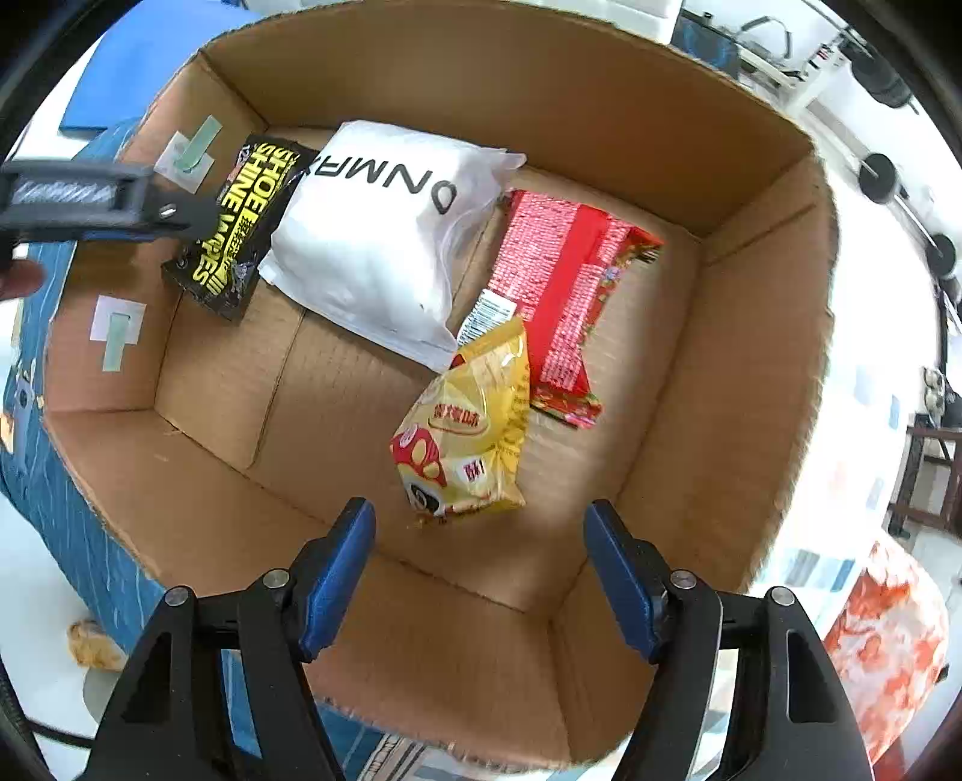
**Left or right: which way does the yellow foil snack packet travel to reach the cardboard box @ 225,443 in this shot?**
left

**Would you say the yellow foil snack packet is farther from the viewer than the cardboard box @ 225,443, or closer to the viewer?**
closer

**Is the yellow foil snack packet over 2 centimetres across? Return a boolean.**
true

